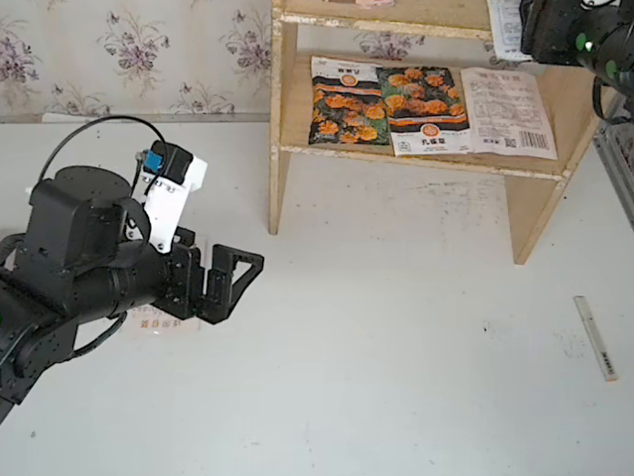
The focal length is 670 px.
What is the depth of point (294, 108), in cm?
95.7
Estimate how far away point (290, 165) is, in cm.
117.0
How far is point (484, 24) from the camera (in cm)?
72.9
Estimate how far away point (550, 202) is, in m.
0.91
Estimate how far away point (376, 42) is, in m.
1.17
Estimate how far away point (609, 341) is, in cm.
95.2
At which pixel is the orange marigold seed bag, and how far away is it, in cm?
(426, 108), 94.6 cm
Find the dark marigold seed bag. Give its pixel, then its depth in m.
(350, 104), 0.942 m
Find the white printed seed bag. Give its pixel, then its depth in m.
(507, 115), 0.931 m
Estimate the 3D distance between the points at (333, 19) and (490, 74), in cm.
35.6
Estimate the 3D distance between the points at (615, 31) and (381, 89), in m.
0.43
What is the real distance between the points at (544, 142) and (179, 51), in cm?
61.2
